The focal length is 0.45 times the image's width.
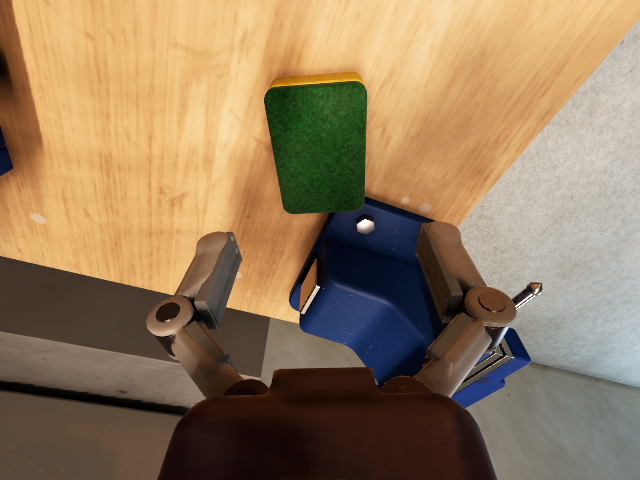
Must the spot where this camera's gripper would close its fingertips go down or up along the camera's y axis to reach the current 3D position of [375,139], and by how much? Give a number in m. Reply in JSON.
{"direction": "up", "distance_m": 0.079}

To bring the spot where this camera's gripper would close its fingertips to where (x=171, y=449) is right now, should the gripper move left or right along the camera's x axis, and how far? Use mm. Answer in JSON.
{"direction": "left", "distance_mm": 28}

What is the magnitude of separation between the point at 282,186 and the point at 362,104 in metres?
0.081

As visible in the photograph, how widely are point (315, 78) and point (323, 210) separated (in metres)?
0.094

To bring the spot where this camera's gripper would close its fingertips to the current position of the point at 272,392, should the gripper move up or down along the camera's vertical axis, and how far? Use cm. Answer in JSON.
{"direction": "down", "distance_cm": 3.0}

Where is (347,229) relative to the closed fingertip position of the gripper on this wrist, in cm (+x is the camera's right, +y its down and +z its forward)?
(2.3, -1.0, 15.9)

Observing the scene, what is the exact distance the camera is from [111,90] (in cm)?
21.7

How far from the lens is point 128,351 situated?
16.82 inches

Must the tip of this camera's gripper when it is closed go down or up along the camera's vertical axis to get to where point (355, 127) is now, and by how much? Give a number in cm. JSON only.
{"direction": "up", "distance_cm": 7.4}

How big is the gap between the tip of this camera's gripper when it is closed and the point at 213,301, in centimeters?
4.7

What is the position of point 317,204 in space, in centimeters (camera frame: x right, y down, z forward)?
(-0.2, -2.8, 24.0)

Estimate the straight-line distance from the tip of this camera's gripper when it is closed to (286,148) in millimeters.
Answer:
113

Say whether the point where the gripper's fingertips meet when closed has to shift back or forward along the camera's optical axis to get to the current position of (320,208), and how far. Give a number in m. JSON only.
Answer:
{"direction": "forward", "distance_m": 0.122}

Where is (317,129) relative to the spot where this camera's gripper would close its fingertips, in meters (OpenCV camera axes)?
(-0.004, -0.073, 0.081)

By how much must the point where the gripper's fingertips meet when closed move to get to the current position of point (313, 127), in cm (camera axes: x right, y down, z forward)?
(-0.7, -7.4, 8.0)

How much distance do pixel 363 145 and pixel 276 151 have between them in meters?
0.060

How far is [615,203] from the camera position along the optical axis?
1.315 meters

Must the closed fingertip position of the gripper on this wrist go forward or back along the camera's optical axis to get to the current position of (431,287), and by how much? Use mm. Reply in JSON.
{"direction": "back", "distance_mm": 17}

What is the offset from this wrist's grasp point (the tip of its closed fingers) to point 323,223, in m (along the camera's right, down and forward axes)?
(0.001, -0.016, 0.173)

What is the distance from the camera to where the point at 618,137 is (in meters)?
1.125
